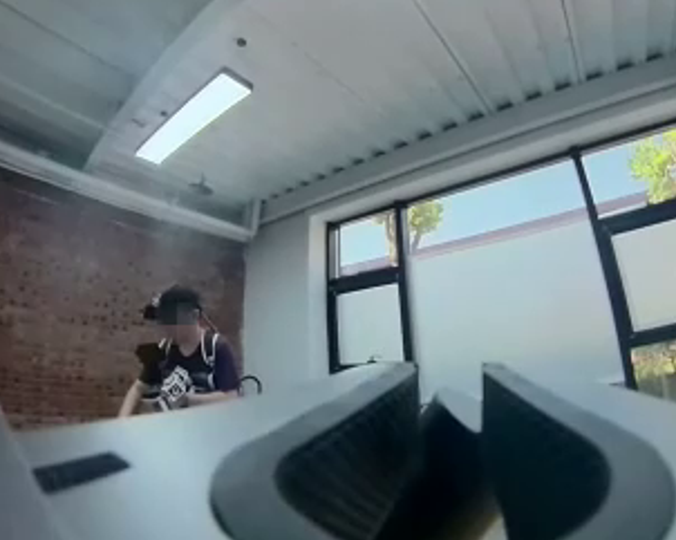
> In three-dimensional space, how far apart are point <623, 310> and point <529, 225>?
That's roughly 3.1 feet.
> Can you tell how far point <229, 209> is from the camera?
About 13.1 feet.
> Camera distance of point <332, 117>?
Somewhere near 7.8 feet.
